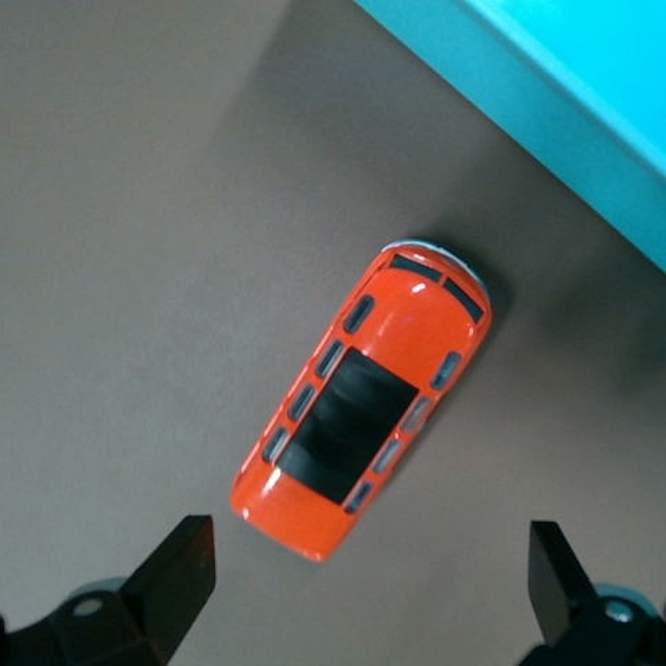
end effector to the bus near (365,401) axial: 0.02 meters
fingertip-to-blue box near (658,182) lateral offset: Right: 0.07 meters
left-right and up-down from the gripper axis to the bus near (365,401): Left: 0.00 meters, up: 0.04 meters
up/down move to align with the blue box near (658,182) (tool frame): Up: 0.10 meters
